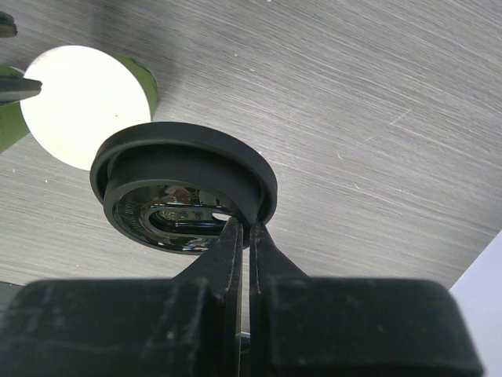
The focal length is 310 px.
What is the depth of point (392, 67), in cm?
32.6
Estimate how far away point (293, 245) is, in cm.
42.2
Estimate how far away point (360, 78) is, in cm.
32.8
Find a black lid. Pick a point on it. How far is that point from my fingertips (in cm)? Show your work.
Where the fingertips would meet: at (246, 225), depth ≈ 14.9 cm
Black lid: at (182, 161), depth ≈ 12.0 cm
Ahead = object depth - fingertip depth = 12.0 - 14.9 = -2.9 cm
Right of the fingertips ≈ -2.4 cm
Down from the fingertips ≈ -2.8 cm
Straight-line distance = √(ahead² + right² + down²) = √((-2.9)² + (-2.4)² + (-2.8)²) = 4.7 cm
